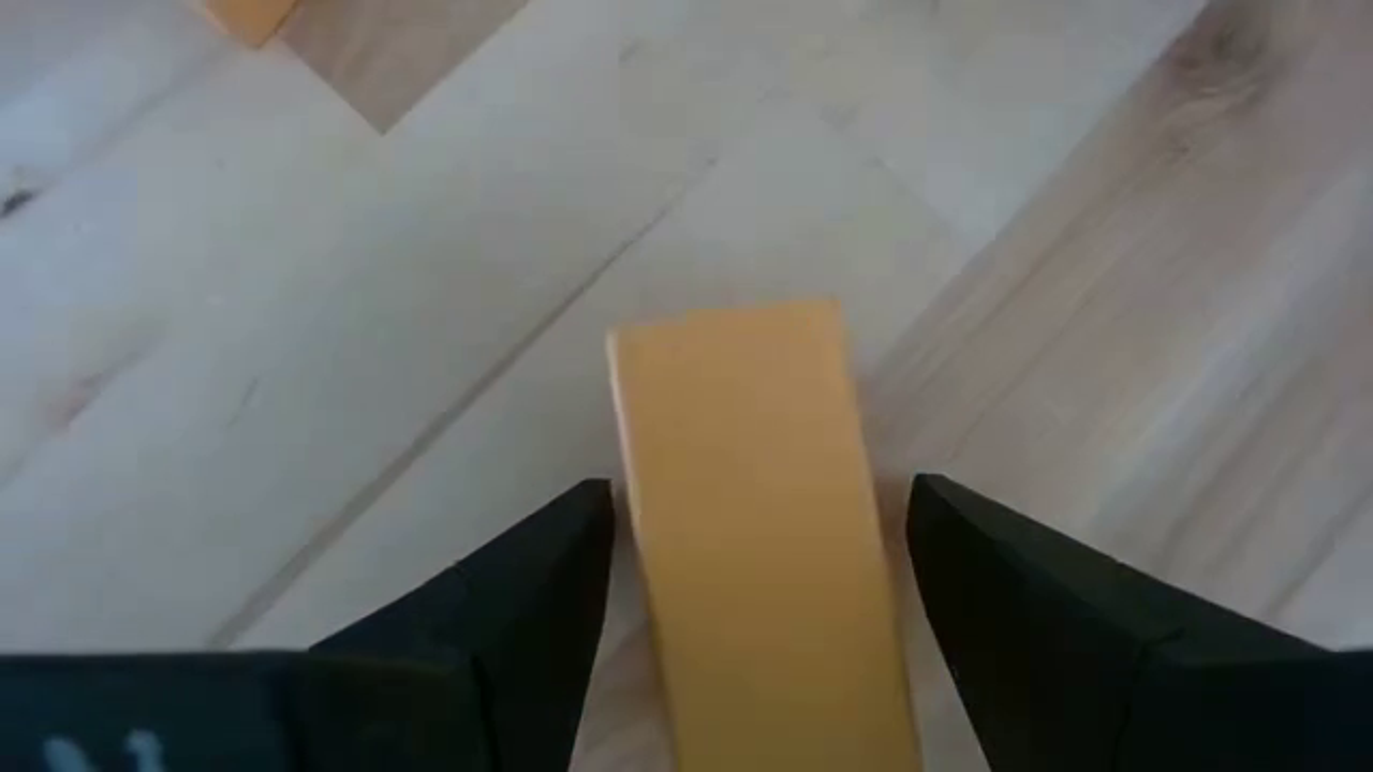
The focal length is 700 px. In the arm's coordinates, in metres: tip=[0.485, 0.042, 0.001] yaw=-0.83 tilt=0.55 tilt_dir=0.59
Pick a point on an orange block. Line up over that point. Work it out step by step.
Orange block: at (741, 494)
Spot straight below the gripper: (761, 509)
Offset right in the picture ≈ -0.006 m
Offset up in the picture ≈ 0.002 m
Picture right, in the arm's axes = (cos(yaw), sin(yaw)) = (cos(-0.83), sin(-0.83)) = (0.675, -0.738)
Picture up, in the arm's axes = (-sin(yaw), cos(yaw)) = (0.738, 0.675)
Move = offset right × picture right + offset up × picture up = -0.006 × (0.675, -0.738) + 0.002 × (0.738, 0.675) = (-0.003, 0.006) m
New position = tip + move = (0.485, 0.042) + (-0.003, 0.006) = (0.482, 0.048) m
Length of the move = √((-0.003)² + 0.006²) = 0.007 m
Lined up already (within 0.02 m)? 0.007 < 0.02, so yes
